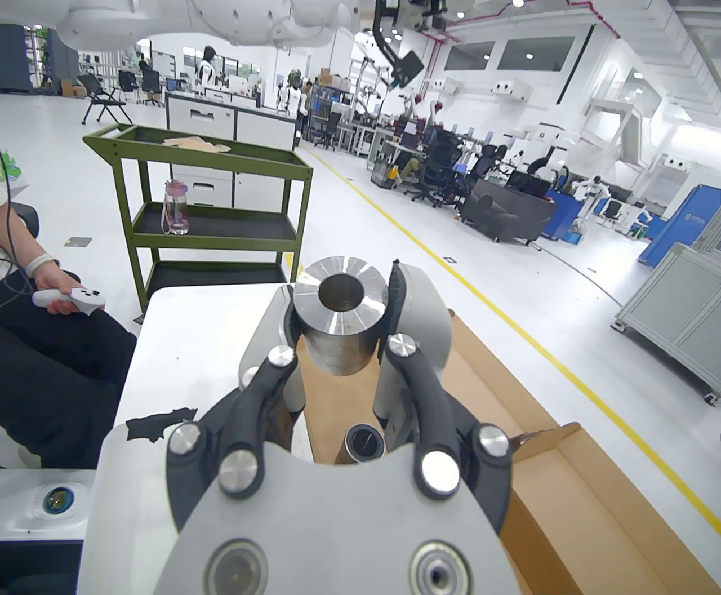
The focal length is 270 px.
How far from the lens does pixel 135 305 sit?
50.16 inches

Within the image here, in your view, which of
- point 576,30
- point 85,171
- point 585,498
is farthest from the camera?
point 576,30

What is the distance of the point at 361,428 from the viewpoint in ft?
1.109

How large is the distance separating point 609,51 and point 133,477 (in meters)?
6.415

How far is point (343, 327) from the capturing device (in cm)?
10.4

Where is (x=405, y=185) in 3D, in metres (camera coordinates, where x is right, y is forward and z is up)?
(0.935, 4.670, 1.775)

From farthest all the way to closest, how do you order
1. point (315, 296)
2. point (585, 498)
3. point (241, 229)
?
point (241, 229) → point (585, 498) → point (315, 296)

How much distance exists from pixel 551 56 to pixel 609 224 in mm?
3294

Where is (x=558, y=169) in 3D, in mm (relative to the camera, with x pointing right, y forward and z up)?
(2431, 2998, 1370)

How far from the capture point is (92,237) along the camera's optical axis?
1615 mm

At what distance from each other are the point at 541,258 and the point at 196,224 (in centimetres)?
356.6

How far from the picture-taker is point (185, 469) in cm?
6.2

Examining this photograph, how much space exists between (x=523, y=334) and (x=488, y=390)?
150.4 cm

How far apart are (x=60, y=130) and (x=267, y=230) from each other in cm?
410.6

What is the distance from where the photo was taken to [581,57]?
375.6 centimetres

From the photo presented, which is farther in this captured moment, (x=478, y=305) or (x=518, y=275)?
(x=518, y=275)

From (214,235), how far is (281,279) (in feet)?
1.599

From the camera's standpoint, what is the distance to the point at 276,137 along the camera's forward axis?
4.969 ft

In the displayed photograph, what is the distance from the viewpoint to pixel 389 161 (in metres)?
4.514

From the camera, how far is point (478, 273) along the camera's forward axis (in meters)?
2.399

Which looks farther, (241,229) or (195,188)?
(195,188)

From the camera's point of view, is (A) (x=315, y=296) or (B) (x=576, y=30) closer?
(A) (x=315, y=296)

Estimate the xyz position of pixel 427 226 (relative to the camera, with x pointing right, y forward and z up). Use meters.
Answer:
(0.919, 3.263, 0.737)
